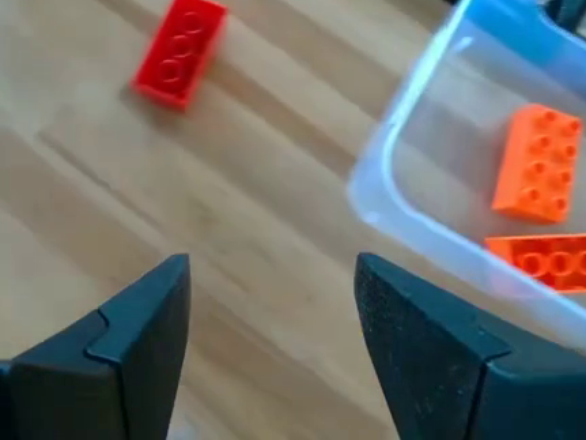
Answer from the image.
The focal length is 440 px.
the red block @ (184, 42) left-right relation to gripper:
Left
the orange block @ (537, 166) left/right of gripper:
Right
remaining stroke from the gripper tips to the orange block @ (537, 166):
14.7 cm
the red block @ (184, 42) up/down offset (gripper frame):
Up: 4.9 cm
